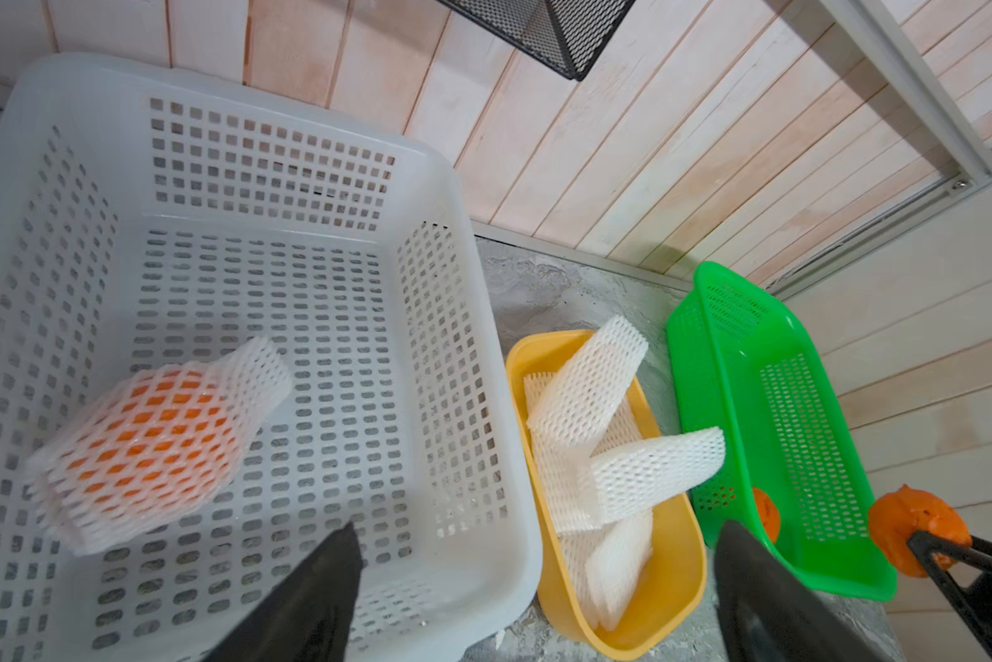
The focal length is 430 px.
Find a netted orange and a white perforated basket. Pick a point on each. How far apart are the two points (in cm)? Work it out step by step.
Netted orange: at (148, 438), depth: about 21.1 cm
White perforated basket: at (244, 97), depth: about 29.4 cm
Gap across the image: about 19.5 cm
Depth gap = 29.4 - 21.1 = 8.3 cm
Distance = sqrt(gap across the image^2 + depth gap^2) = sqrt(19.5^2 + 8.3^2) = 21.2 cm
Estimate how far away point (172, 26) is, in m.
0.32
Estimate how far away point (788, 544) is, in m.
0.55
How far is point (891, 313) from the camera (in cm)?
69.9
